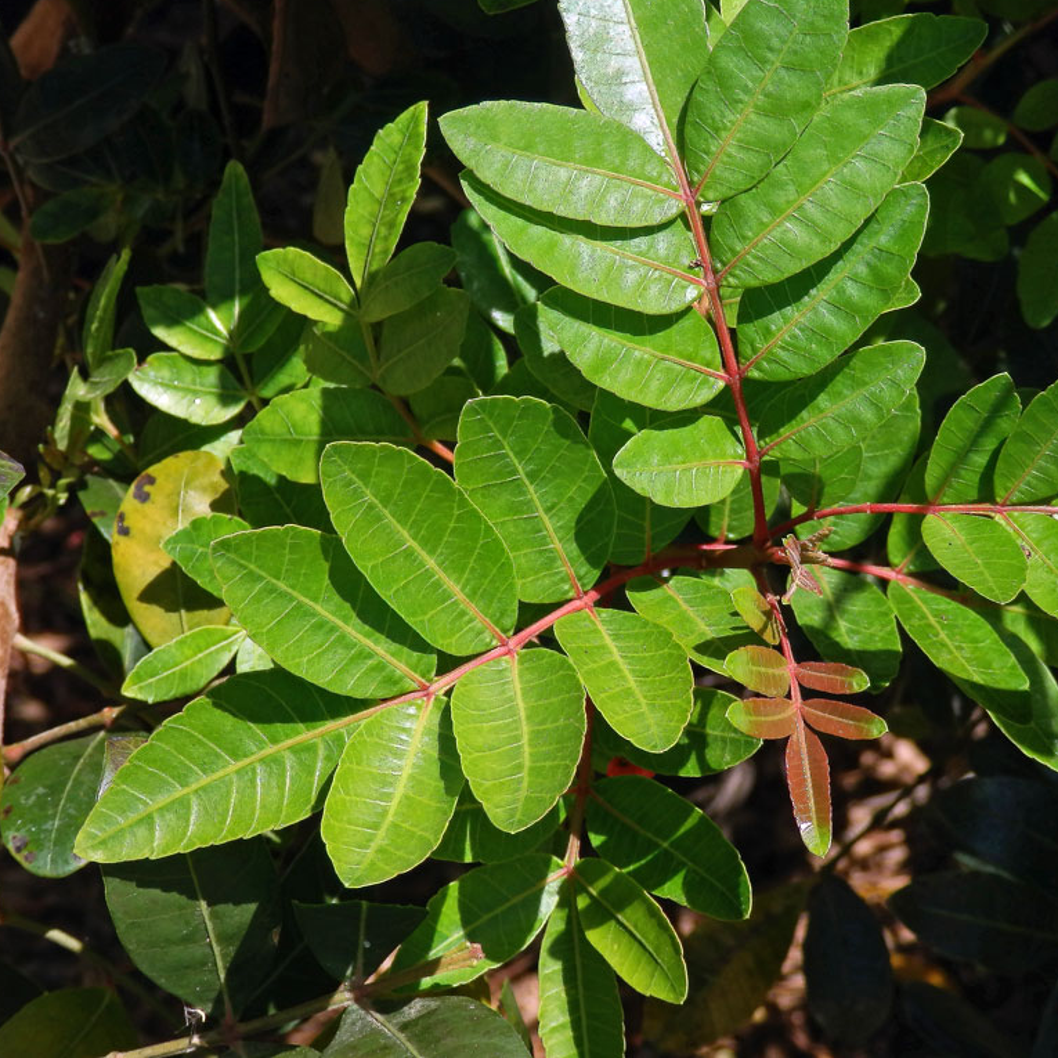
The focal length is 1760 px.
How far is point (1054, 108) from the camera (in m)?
0.362
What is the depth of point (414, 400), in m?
0.288
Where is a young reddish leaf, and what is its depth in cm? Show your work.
Pixel: (809, 790)
Edge pixels: (801, 726), (819, 854)
Apparent size = √((819 - 801)² + (854 - 726)²) = 129 px
True size ≈ 1.8 cm
Distance from the camera = focal length · true size / apparent size = 1760 · 1.8 / 129 = 24.6 cm
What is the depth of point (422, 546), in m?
0.246
